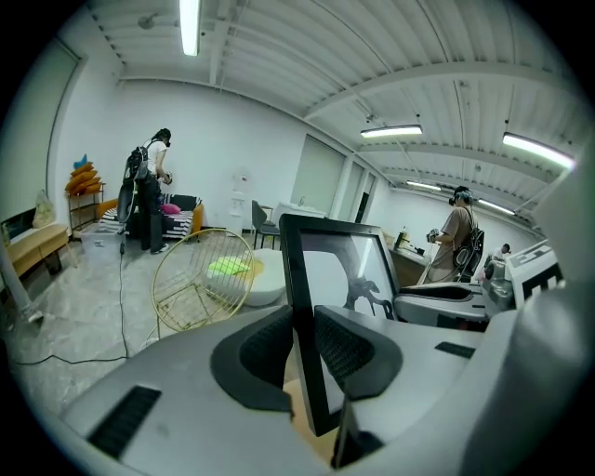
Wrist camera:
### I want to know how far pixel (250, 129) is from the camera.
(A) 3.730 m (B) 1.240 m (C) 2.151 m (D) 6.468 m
C

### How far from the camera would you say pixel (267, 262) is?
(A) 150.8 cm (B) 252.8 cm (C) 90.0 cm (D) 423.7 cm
A

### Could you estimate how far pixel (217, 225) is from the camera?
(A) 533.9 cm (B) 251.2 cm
B

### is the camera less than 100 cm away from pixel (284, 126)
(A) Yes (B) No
B

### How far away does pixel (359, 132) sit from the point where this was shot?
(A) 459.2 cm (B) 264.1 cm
B

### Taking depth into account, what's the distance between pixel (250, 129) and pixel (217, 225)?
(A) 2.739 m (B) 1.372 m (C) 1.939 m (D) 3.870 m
C

